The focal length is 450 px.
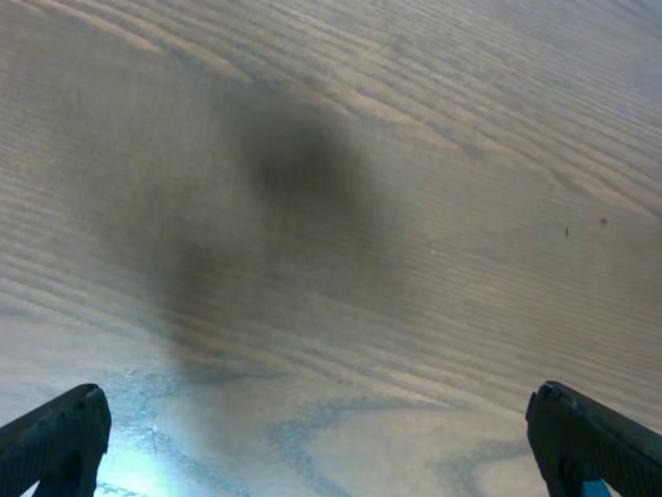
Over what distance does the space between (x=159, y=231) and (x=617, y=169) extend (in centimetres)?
36.1

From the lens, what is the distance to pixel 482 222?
32.7cm

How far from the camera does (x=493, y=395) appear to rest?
0.298 m

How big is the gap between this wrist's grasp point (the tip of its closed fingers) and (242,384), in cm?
17.5

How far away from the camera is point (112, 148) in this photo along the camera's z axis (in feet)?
0.879

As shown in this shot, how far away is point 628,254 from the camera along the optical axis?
0.357 meters

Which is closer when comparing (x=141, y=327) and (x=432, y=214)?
(x=141, y=327)

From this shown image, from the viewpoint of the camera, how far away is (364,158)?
0.313 meters

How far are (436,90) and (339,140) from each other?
93 mm

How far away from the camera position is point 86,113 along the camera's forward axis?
0.880 ft

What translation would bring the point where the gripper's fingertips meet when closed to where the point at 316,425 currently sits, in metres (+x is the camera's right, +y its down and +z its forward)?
(-0.005, 0.070, 0.168)

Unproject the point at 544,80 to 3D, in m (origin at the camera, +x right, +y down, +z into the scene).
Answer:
(0.177, -0.140, 0.376)

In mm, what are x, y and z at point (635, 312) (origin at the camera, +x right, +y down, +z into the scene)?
(232, 49, 345)

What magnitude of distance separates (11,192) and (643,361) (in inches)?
17.30

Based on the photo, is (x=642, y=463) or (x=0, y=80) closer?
(x=642, y=463)

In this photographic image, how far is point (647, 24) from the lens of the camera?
428 millimetres

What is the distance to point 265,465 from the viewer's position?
25.0cm

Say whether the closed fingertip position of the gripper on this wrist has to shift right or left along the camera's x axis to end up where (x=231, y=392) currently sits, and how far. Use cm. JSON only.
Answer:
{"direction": "left", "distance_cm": 5.4}

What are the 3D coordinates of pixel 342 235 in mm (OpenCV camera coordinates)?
(7, -9, 295)

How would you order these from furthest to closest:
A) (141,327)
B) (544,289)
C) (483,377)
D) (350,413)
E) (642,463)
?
(544,289) > (483,377) > (350,413) > (141,327) > (642,463)

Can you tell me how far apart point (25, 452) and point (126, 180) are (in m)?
0.223

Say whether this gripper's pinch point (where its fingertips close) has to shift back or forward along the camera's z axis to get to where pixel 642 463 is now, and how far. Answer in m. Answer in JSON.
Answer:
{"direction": "back", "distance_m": 0.030}

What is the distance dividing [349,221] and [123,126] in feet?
0.506

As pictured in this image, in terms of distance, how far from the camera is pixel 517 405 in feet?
0.988

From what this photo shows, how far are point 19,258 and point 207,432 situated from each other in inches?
5.55

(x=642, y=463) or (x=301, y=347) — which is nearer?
(x=642, y=463)

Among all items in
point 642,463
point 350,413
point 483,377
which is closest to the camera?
point 642,463
